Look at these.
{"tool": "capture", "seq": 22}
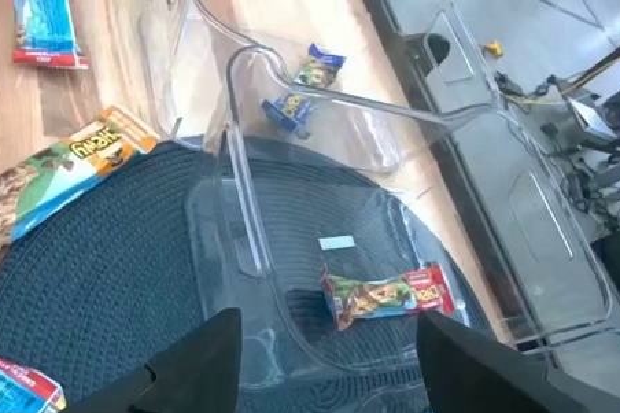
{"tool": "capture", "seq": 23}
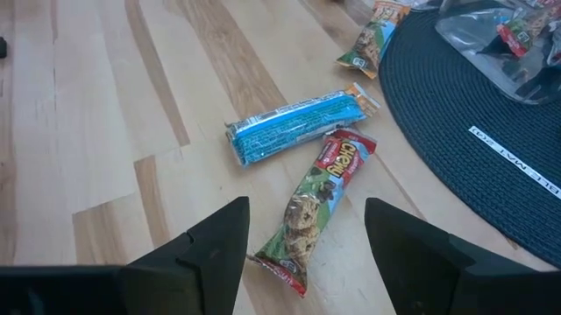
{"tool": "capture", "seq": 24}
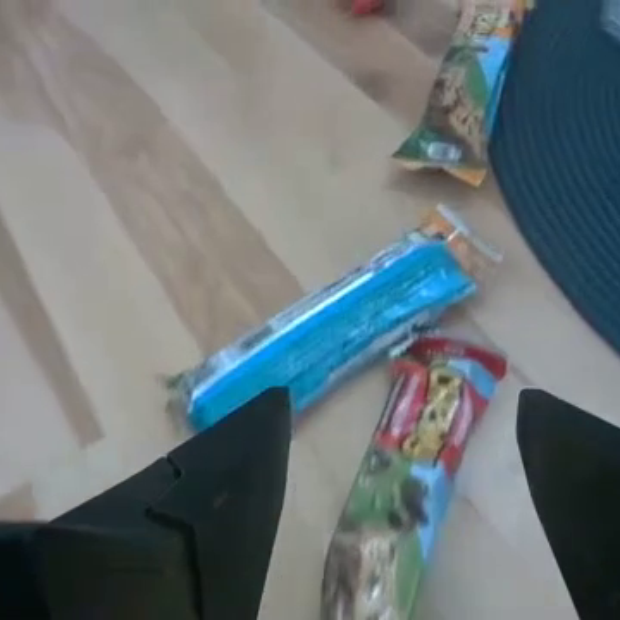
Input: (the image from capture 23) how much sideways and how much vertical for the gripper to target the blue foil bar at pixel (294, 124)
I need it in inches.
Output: 0.1 in to the left / 0.1 in up.
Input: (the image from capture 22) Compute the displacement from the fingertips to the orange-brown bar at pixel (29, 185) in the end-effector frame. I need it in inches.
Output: 5.9 in to the left / 0.2 in up / 5.3 in forward.
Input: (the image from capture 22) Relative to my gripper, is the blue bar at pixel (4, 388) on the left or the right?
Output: Left.
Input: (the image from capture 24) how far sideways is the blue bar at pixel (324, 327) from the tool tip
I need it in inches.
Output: 0.8 in to the left.
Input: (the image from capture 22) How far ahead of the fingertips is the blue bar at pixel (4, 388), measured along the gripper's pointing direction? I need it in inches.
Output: Around 2.4 in.
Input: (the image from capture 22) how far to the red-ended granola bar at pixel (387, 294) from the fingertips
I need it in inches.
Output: Around 8.1 in.
